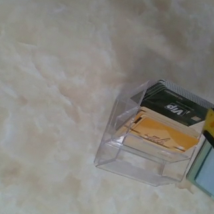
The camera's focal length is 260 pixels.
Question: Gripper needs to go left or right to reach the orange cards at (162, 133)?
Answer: right

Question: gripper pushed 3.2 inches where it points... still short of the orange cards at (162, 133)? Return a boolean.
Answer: true

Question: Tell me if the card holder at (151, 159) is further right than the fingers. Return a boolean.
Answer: true

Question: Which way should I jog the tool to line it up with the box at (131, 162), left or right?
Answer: right

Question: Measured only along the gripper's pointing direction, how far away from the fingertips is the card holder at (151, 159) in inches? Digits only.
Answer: 8.7

